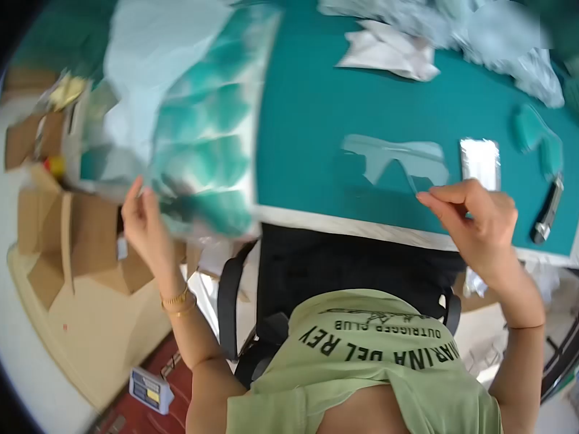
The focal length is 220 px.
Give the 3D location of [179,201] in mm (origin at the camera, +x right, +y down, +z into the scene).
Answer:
(-169, -23, 311)

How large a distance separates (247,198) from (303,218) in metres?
0.076

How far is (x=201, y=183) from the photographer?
285mm

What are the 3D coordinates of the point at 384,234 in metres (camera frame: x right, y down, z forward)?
(0.125, 0.023, 0.275)

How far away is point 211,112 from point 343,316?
0.304m

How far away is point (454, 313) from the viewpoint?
364 mm

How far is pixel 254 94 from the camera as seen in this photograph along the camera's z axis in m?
0.247

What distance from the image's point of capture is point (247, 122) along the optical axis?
25.5 centimetres

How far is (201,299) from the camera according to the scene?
106.0cm

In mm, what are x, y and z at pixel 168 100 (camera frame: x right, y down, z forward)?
(-187, -174, 268)

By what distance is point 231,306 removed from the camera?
442 millimetres

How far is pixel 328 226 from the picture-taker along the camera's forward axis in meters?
0.285

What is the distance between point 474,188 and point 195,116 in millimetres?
323

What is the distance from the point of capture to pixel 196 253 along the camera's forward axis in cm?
93.3

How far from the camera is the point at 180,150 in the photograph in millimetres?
281
